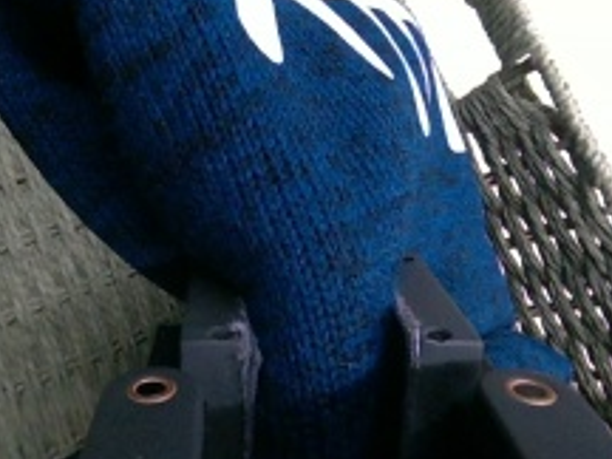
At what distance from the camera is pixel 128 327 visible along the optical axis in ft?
0.782

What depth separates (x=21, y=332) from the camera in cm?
22.0

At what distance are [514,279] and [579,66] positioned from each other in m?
0.226

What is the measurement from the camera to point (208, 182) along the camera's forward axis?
8.3cm

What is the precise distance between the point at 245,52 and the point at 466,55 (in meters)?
0.318

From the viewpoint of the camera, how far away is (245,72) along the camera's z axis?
8.6 cm

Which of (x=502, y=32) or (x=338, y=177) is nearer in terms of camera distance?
(x=338, y=177)

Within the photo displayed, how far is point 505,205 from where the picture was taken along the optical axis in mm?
248

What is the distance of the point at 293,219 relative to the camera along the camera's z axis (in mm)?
83

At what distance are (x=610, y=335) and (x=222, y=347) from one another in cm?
19.4

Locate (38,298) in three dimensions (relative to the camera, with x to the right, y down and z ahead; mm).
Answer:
(-103, 27, 226)

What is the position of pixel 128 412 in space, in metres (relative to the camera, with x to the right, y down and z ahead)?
(-0.019, 0.020, 0.065)

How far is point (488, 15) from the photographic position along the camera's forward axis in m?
0.226

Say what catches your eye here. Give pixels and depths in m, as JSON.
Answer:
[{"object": "garment", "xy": [287, 199], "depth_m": 0.084}]

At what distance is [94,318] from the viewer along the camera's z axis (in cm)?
23.3

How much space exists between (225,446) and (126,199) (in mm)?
43

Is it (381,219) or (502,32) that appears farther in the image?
(502,32)

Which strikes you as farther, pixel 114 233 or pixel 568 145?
pixel 568 145
